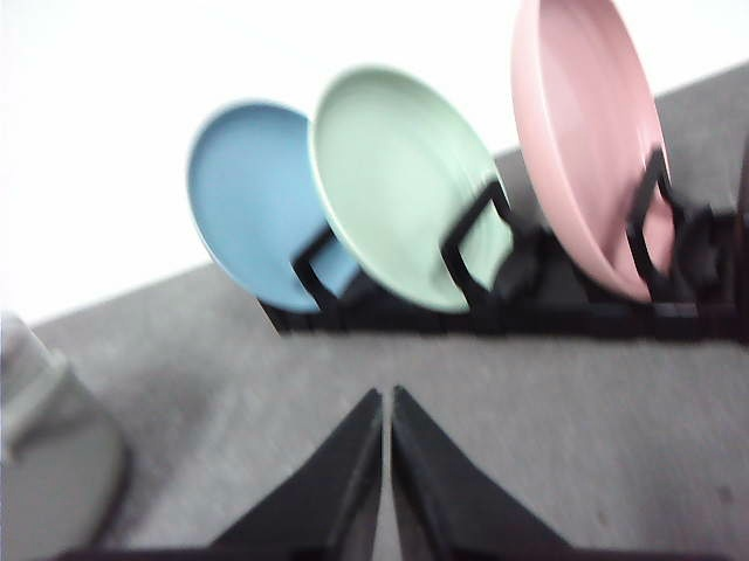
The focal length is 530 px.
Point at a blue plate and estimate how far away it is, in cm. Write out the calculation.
Location: (259, 213)
Endpoints: (239, 107), (275, 305)
Span in the image = sqrt((275 - 239)^2 + (305 - 107)^2) = 201 px
True span ≈ 18.9 cm
Depth = focal length * true span / span in the image = 530 * 18.9 / 201 = 49.8 cm
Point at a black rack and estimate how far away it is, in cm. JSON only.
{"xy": [542, 285], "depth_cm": 40.8}
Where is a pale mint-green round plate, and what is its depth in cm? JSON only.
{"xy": [402, 163], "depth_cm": 43.9}
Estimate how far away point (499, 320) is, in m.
0.375
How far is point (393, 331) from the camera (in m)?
0.444
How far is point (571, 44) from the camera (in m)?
0.345
